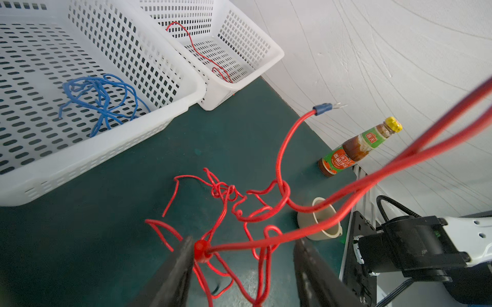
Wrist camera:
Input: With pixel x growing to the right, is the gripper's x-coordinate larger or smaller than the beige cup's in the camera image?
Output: Smaller.
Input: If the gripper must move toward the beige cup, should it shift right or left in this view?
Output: Right.
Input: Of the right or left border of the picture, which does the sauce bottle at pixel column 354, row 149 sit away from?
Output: Left.
